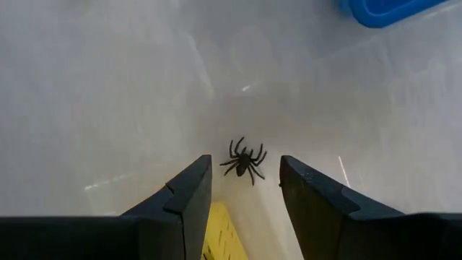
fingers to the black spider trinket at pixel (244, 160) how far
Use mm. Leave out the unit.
54

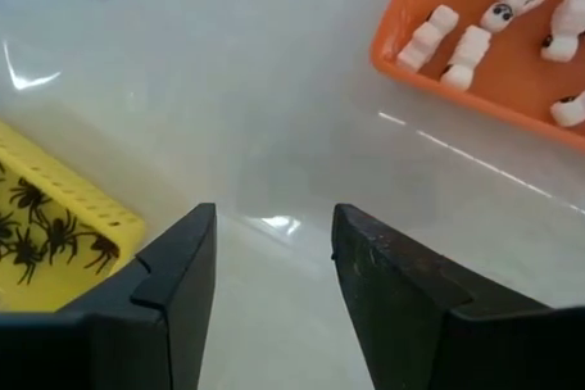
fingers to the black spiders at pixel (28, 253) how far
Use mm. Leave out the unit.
198

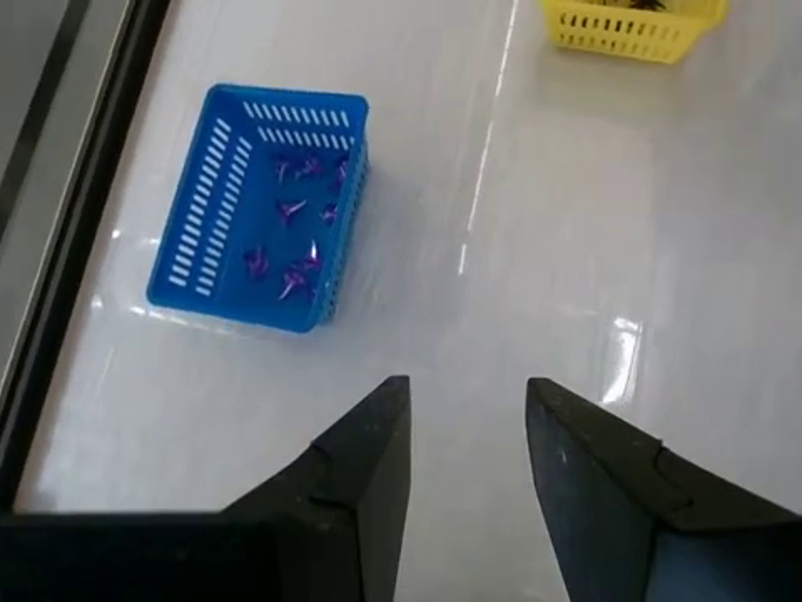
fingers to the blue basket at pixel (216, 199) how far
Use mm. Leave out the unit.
319

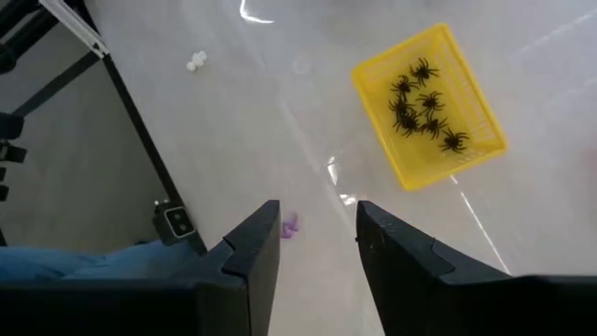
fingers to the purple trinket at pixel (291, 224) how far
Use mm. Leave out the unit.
316

